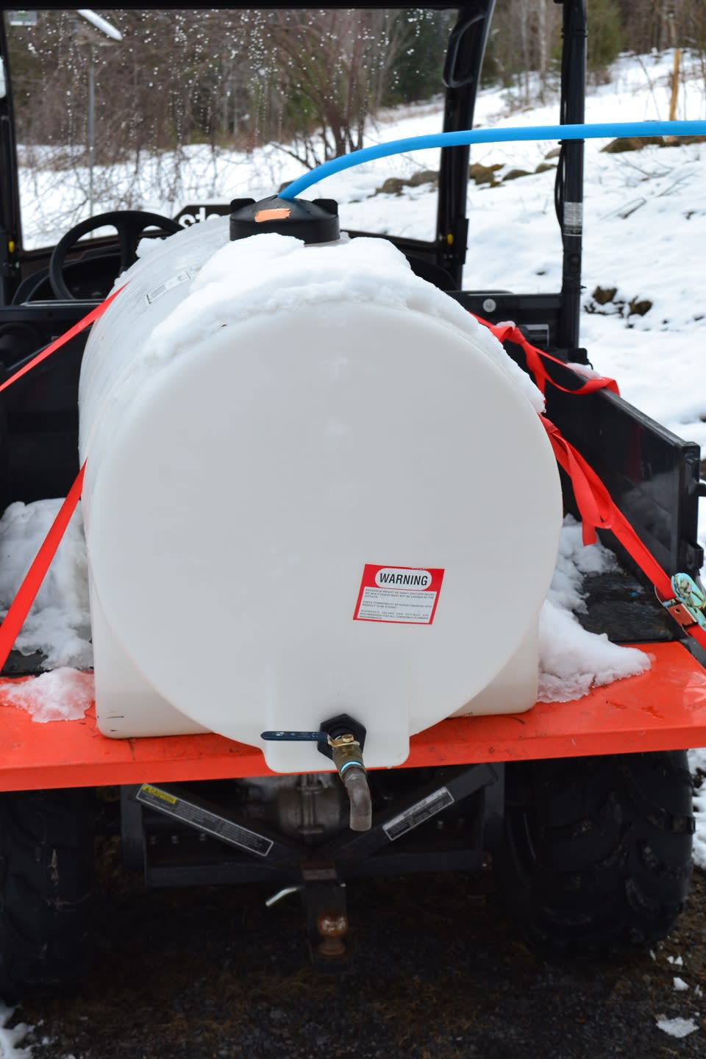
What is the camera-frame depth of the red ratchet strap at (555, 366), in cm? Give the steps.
Edges: (478, 316), (619, 395)
True size across the view ≈ 41.8 cm
Size in pixels = sqrt((619 - 478)^2 + (395 - 316)^2) = 162 px
Focal length ≈ 1090 px
Distance from the camera = focal length * true size / size in pixels = 1090 * 41.8 / 162 = 281.2 cm
